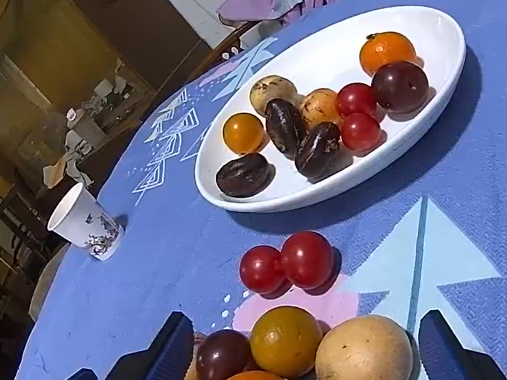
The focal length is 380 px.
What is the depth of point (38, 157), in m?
1.664
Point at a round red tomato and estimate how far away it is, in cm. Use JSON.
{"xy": [306, 253], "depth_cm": 21.2}
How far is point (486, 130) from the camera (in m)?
0.225
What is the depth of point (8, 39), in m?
1.093
